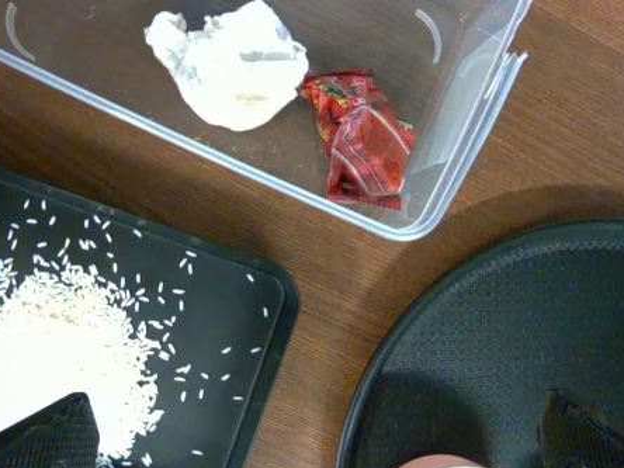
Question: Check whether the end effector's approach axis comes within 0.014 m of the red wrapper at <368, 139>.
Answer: No

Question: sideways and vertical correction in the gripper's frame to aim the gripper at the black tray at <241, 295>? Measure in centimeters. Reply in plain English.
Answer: The alignment correction needed for the black tray at <241, 295> in gripper coordinates is 5.4 cm left and 8.7 cm down.

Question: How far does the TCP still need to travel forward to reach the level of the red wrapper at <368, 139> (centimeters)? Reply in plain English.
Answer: Looking down the gripper's axis, the fingertips are behind the red wrapper at <368, 139> by 18.7 cm.

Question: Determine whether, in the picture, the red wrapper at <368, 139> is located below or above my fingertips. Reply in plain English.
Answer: The red wrapper at <368, 139> appears above the fingertips in the picture.

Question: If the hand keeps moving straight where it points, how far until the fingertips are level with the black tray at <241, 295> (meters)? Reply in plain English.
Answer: Ignoring sideways offset, the black tray at <241, 295> is ahead of the fingertips along the tool axis by 0.191 m.

